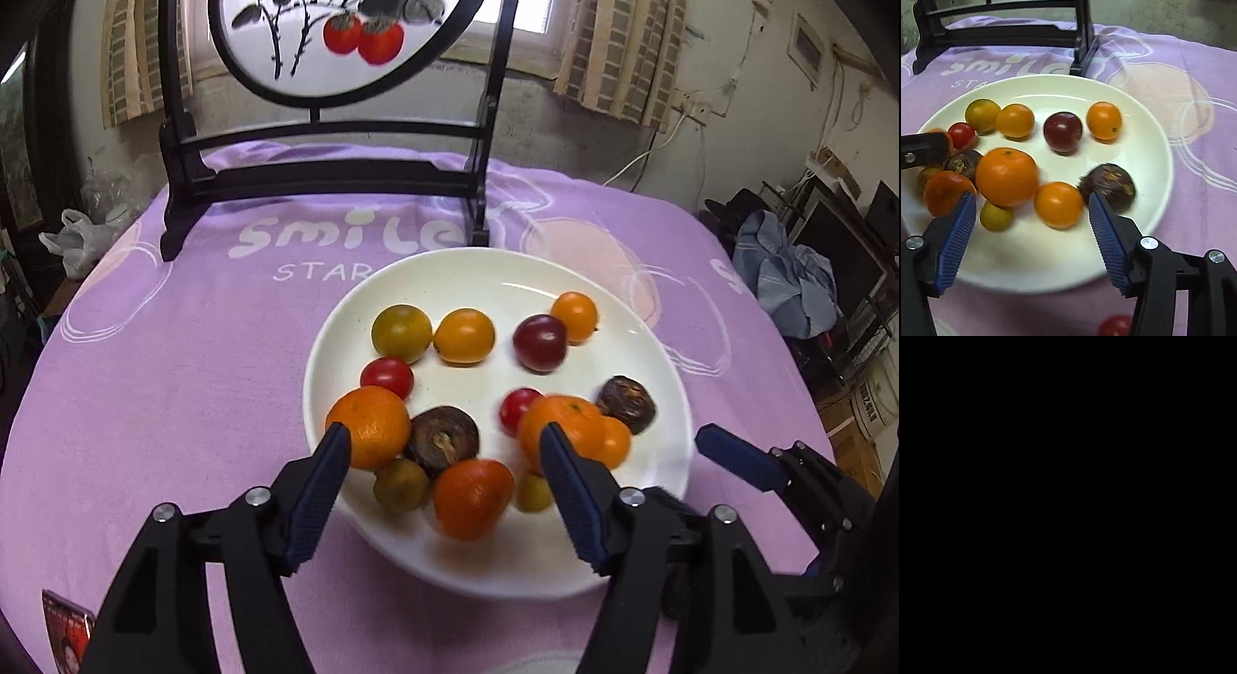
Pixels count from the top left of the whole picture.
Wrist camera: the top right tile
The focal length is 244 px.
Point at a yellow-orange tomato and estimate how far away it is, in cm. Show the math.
Pixel: (1058, 205)
Edge pixels: (1034, 197), (1082, 213)
Apparent size = √((1082 - 1034)² + (213 - 197)²) = 51 px
Real size ≈ 3.6 cm
Depth = focal length · real size / apparent size = 244 · 3.6 / 51 = 17.2 cm
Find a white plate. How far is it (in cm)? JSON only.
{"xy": [1158, 150], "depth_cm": 19.7}
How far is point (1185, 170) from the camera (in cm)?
20.0
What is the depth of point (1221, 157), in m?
0.196
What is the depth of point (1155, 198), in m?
0.163
